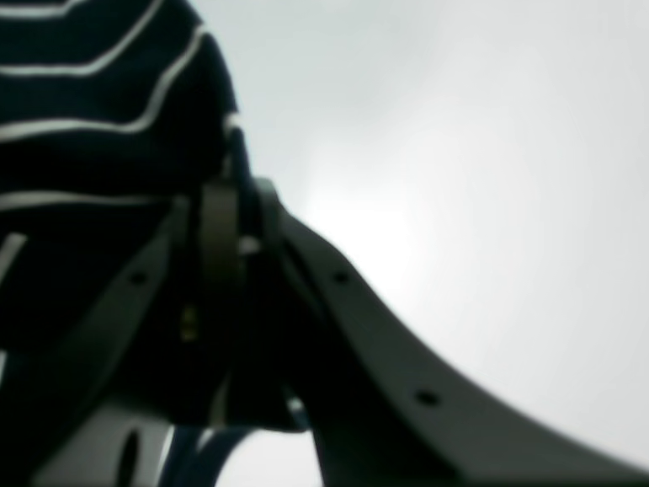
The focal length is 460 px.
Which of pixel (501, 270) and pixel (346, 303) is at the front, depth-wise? Pixel (346, 303).
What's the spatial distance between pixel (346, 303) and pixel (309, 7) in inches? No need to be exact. Roughly 6 inches.
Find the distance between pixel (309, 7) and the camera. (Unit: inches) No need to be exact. Roughly 8 inches.
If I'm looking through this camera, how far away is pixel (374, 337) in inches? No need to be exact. Roughly 3 inches.
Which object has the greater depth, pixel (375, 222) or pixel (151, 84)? Pixel (375, 222).
